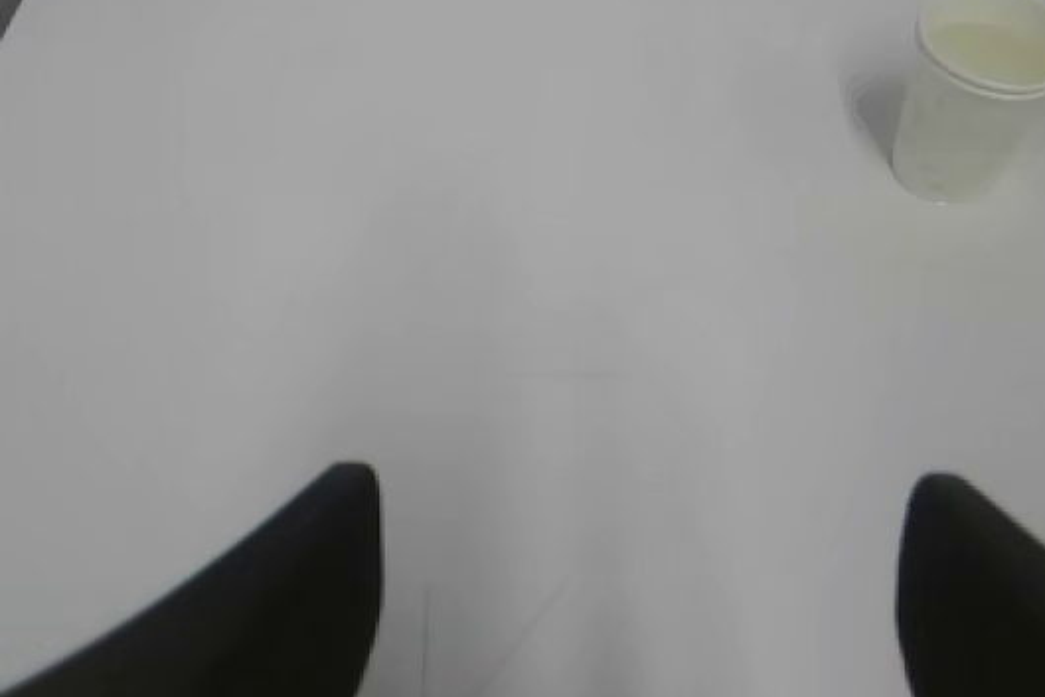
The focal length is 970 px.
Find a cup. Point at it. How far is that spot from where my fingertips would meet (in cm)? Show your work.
Where the fingertips would meet: at (650, 513), depth ≈ 12.0 cm
Cup: at (994, 44), depth ≈ 42.6 cm
Ahead = object depth − fingertip depth = 42.6 − 12.0 = 30.6 cm
Right of the fingertips ≈ 15.6 cm
Down from the fingertips ≈ -12.5 cm
Straight-line distance = √(ahead² + right² + down²) = √(30.6² + 15.6² + (-12.5)²) = 36.6 cm
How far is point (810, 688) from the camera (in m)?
0.323
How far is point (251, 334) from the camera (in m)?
0.412
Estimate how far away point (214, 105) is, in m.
0.505
